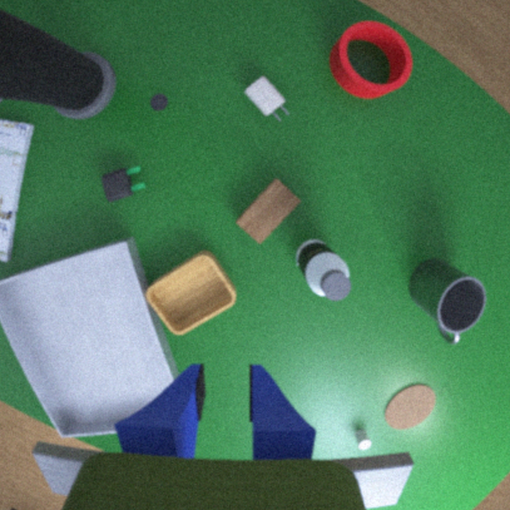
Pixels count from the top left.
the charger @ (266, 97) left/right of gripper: right
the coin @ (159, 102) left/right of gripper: left
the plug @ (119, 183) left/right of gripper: left
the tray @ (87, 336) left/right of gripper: left
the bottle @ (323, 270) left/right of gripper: right
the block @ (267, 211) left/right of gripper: right
